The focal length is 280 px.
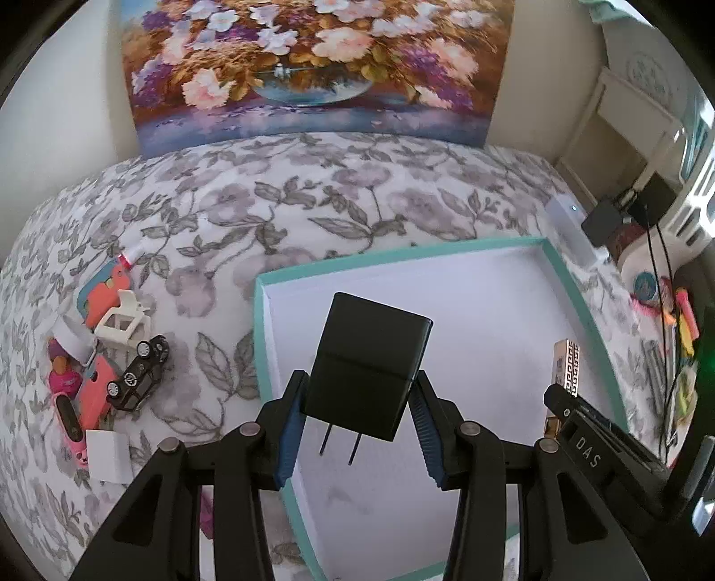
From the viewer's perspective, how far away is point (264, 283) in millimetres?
192

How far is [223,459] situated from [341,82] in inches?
16.43

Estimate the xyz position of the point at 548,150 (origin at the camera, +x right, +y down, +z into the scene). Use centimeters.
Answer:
(42.2, -34.4, 41.6)

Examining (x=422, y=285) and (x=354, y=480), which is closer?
(x=354, y=480)

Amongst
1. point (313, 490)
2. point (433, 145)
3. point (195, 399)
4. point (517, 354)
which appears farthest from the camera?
point (433, 145)

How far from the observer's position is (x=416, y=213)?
0.888 ft

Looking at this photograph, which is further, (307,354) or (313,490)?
(307,354)

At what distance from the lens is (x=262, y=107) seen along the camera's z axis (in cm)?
30.2

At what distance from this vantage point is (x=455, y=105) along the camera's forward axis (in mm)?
310

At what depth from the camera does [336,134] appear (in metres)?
0.34

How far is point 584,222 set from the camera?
25.4cm

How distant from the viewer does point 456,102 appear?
0.30 meters

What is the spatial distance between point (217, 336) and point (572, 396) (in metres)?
0.27

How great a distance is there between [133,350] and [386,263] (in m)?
0.22

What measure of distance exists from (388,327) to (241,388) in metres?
0.13

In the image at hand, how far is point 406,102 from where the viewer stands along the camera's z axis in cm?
31.2

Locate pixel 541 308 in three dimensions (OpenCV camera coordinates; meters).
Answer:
(0.183, 0.001, 0.227)

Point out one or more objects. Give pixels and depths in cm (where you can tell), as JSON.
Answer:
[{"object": "white clip", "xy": [125, 322], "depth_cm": 17.0}, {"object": "lighter", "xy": [566, 364], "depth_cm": 16.0}, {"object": "teal-edged box", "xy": [577, 286], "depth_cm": 21.0}, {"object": "black toy car", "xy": [139, 376], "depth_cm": 14.8}, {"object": "white block", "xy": [107, 456]}, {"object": "black plug adapter", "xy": [369, 362], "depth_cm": 9.9}]
